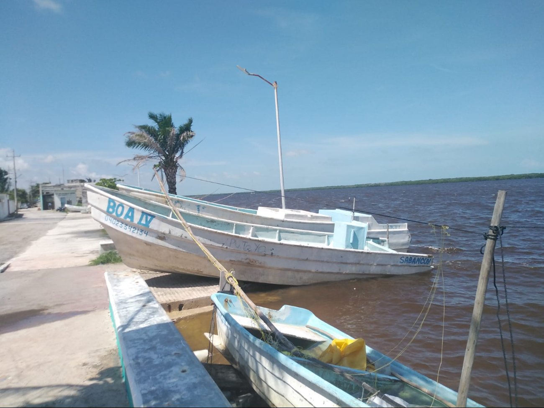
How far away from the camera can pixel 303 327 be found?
5785mm

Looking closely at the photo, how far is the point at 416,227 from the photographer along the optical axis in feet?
74.5

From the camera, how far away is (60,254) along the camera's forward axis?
12695 millimetres

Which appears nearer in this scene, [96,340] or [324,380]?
[324,380]

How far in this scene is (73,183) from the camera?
5756 centimetres

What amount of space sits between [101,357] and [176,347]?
1.47 metres

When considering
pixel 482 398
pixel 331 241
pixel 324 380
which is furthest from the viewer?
pixel 331 241

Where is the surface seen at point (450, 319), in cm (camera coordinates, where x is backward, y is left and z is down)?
(-761, -413, 269)

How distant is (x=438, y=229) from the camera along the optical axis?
65.6 feet

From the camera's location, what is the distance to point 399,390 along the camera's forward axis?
4.07 metres

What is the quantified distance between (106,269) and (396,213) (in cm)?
2572

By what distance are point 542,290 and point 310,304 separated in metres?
6.57

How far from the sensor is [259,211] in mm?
12141

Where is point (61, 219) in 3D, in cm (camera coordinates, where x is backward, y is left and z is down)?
(-2967, 1902, 140)

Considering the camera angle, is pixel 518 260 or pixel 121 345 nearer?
pixel 121 345

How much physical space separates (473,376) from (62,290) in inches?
348

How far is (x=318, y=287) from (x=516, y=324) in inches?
184

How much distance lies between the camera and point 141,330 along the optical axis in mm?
4312

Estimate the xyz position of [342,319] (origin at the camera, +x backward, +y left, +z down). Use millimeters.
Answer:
(-7727, -1651, 2720)

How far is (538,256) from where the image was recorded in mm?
12641

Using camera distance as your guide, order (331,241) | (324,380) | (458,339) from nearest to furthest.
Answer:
(324,380)
(458,339)
(331,241)

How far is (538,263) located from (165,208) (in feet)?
42.2

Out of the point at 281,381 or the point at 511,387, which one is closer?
the point at 281,381
